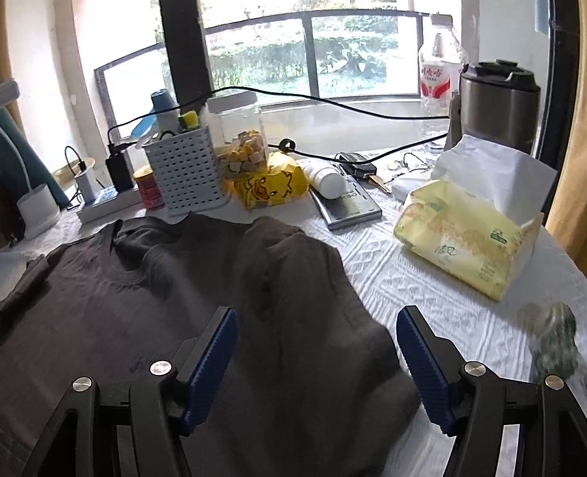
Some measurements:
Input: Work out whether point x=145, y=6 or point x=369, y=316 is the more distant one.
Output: point x=145, y=6
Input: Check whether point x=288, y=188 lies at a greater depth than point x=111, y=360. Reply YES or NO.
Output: YES
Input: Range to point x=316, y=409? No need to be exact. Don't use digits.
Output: fifteen centimetres
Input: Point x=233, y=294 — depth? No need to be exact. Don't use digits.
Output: twenty-four centimetres
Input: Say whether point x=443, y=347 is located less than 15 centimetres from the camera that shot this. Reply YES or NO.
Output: YES
